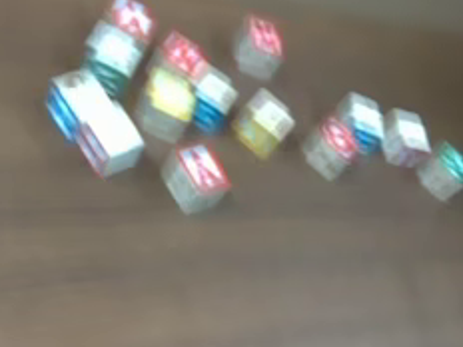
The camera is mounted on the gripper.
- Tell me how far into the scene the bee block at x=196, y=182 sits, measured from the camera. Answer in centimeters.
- about 45.2 cm
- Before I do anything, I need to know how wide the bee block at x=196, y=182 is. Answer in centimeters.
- about 4.0 cm
